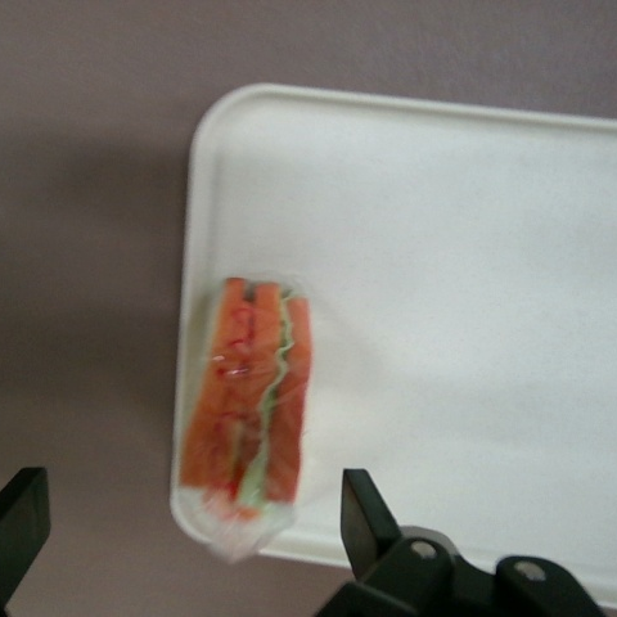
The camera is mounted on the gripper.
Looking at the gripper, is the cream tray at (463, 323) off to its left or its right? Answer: right
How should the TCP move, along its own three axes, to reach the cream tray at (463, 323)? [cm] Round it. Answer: right: 13, up: 3, forward: 10
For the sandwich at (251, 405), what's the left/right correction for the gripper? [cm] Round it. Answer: right: 2
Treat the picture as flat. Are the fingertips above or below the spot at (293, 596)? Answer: above
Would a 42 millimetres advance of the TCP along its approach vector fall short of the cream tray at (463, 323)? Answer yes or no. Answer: yes
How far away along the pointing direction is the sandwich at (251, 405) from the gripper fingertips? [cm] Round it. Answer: 4
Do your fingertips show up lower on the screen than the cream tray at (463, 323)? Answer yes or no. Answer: yes
